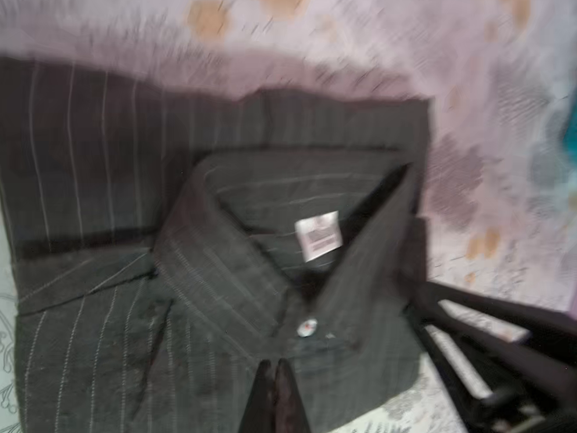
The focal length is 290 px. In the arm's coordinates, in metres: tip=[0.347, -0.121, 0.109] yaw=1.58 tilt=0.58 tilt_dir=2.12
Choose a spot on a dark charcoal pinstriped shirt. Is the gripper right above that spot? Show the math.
Dark charcoal pinstriped shirt: at (154, 317)
Going straight down, the gripper lands at: (214, 296)
Gap right in the picture ≈ -0.025 m
Gap up in the picture ≈ -0.012 m
Picture right, in the arm's axes = (cos(yaw), sin(yaw)) = (cos(1.58), sin(1.58)) = (-0.009, 1.000)
Picture up, in the arm's axes = (-sin(yaw), cos(yaw)) = (-1.000, -0.009)
Move = gap right × picture right + gap up × picture up = -0.025 × (-0.009, 1.000) + (-0.012) × (-1.000, -0.009) = (0.012, -0.025) m
Goal = tip + move = (0.347, -0.121) + (0.012, -0.025) = (0.359, -0.146) m
Distance to move = √(0.012² + (-0.025)²) = 0.028 m
Lined up (within 0.02 m)? 0.028 ≥ 0.02, so no
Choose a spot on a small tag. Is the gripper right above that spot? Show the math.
Small tag: at (318, 231)
Going straight down, the gripper lands at: (214, 296)
Gap right in the picture ≈ 0.065 m
Gap up in the picture ≈ 0.021 m
Picture right, in the arm's axes = (cos(yaw), sin(yaw)) = (cos(1.58), sin(1.58)) = (-0.009, 1.000)
Picture up, in the arm's axes = (-sin(yaw), cos(yaw)) = (-1.000, -0.009)
Move = gap right × picture right + gap up × picture up = 0.065 × (-0.009, 1.000) + 0.021 × (-1.000, -0.009) = (-0.022, 0.065) m
Goal = tip + move = (0.347, -0.121) + (-0.022, 0.065) = (0.325, -0.056) m
Distance to move = √((-0.022)² + 0.065²) = 0.069 m
Lined up (within 0.02 m)? 0.069 ≥ 0.02, so no
